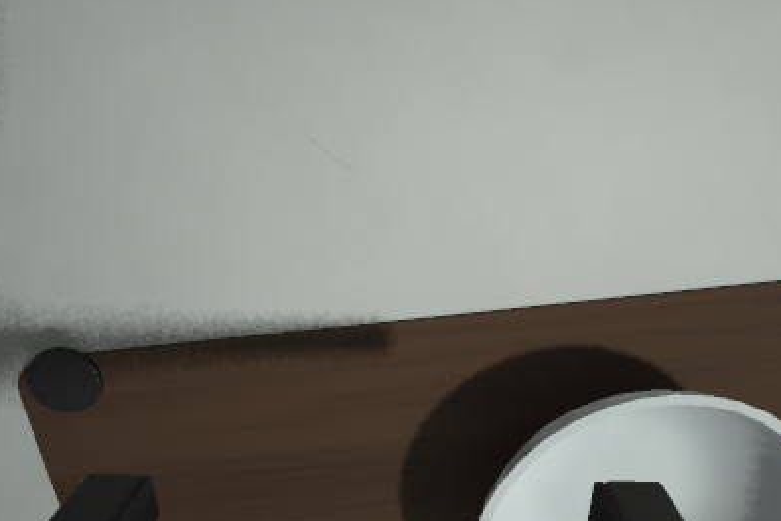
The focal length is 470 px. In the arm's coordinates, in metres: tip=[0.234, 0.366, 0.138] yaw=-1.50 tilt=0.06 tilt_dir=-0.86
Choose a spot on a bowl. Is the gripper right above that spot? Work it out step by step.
Bowl: pixel (705, 470)
Spot straight below the gripper: (374, 341)
Error right in the image ≈ 0.106 m
Error up in the image ≈ -0.046 m
Image right, in the arm's axes = (cos(yaw), sin(yaw)) = (cos(-1.50), sin(-1.50)) = (0.071, -0.997)
Image up, in the arm's axes = (-sin(yaw), cos(yaw)) = (0.997, 0.071)
Move = error right × image right + error up × image up = 0.106 × (0.071, -0.997) + (-0.046) × (0.997, 0.071) = (-0.038, -0.109) m
Target = tip + move = (0.234, 0.366) + (-0.038, -0.109) = (0.196, 0.257) m
Distance to move = √((-0.038)² + (-0.109)²) = 0.115 m
Lined up (within 0.02 m)? 0.115 ≥ 0.02, so no
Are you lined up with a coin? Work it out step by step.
Coin: pixel (64, 379)
Spot straight below the gripper: (374, 341)
Error right in the image ≈ -0.091 m
Error up in the image ≈ -0.011 m
Image right, in the arm's axes = (cos(yaw), sin(yaw)) = (cos(-1.50), sin(-1.50)) = (0.071, -0.997)
Image up, in the arm's axes = (-sin(yaw), cos(yaw)) = (0.997, 0.071)
Move = error right × image right + error up × image up = -0.091 × (0.071, -0.997) + (-0.011) × (0.997, 0.071) = (-0.017, 0.090) m
Target = tip + move = (0.234, 0.366) + (-0.017, 0.090) = (0.217, 0.456) m
Distance to move = √((-0.017)² + 0.090²) = 0.092 m
Lined up (within 0.02 m)? 0.092 ≥ 0.02, so no
